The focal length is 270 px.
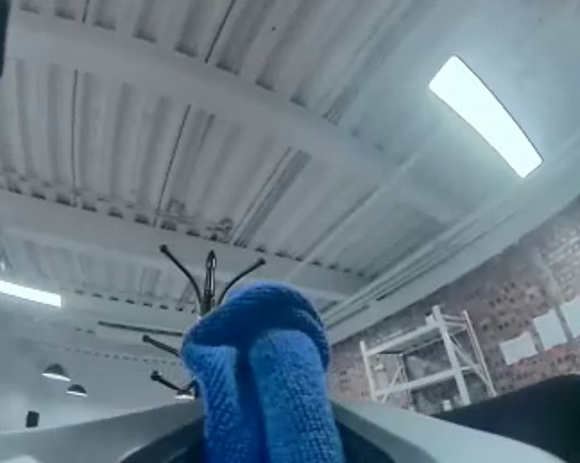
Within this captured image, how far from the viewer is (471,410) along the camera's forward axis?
186mm

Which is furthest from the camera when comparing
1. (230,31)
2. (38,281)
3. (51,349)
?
(51,349)

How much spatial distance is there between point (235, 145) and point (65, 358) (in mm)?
5248

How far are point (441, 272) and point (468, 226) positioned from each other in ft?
2.339

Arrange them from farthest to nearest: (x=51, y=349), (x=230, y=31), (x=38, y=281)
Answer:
(x=51, y=349) > (x=38, y=281) > (x=230, y=31)

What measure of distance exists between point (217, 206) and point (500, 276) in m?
2.726

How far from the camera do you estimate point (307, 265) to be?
287.7 centimetres

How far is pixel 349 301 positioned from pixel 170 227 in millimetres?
2282

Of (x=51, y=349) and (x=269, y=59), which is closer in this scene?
(x=269, y=59)

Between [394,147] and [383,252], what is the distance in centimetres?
150.5

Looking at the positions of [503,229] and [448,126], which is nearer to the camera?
[448,126]

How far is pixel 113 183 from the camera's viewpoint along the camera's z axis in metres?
2.006

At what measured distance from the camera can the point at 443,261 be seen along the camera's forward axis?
274.6 centimetres

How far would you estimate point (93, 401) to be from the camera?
3.727 m

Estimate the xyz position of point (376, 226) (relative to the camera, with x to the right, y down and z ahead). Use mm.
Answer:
(909, -64, 2761)

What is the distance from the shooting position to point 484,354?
6.768 feet

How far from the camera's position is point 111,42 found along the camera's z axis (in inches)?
43.68

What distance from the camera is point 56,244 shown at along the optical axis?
6.497 feet

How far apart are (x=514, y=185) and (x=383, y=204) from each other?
1175mm

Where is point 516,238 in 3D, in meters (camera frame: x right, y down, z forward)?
(2.107, 0.026, 2.093)

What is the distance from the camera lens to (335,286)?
322.4 centimetres

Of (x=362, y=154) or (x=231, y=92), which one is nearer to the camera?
(x=231, y=92)

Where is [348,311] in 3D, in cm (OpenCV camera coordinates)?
(82.2, 112.5, 363.2)
